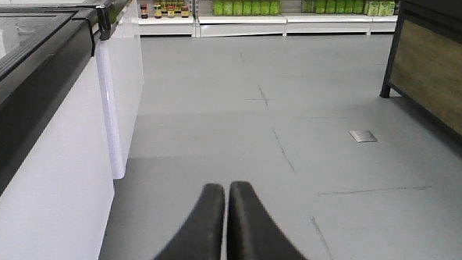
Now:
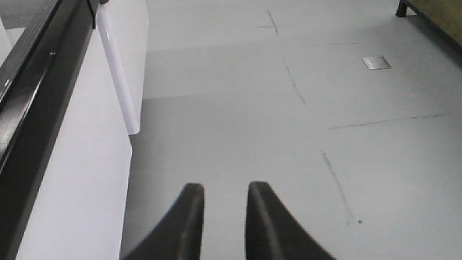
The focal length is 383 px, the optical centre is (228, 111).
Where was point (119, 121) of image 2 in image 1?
[105, 157]
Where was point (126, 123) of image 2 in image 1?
[112, 163]
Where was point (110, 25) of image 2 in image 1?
[107, 63]
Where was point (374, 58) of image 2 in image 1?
[360, 132]
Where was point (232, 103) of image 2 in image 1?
[220, 165]
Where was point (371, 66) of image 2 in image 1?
[358, 139]
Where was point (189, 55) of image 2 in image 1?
[180, 119]
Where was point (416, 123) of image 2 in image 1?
[404, 193]
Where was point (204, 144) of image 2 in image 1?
[189, 204]
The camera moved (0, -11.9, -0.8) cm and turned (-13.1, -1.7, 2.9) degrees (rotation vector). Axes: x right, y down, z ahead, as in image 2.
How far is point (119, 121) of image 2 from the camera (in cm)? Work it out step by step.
Match in image 1: (105, 157)
Lens distortion: small
Corrected for the turn = (105, 157) rotated by (13.1, 1.7, -2.9) degrees = (118, 75)
Parallax in y = 75 − 121 = -46 px
Pixels from centre = 75 − 111 = -36 px
Depth = (focal length × move down − pixels from centre × move ahead) ÷ parallax = (383 × (-11.9) − (-36) × (-0.8)) ÷ (-46) = (-4557.7 − 28.8) ÷ (-46) = -4586.5 ÷ (-46) = 99.7 cm
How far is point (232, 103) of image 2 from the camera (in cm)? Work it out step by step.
Match in image 1: (220, 165)
Lens distortion: small
Corrected for the turn = (220, 165) rotated by (13.1, 1.7, -2.9) degrees = (232, 77)
Parallax in y = 77 − 103 = -26 px
Pixels from centre = 77 − 111 = -34 px
Depth = (focal length × move down − pixels from centre × move ahead) ÷ parallax = (383 × (-11.9) − (-34) × (-0.8)) ÷ (-26) = (-4557.7 − 27.2) ÷ (-26) = -4584.9 ÷ (-26) = 176.3 cm
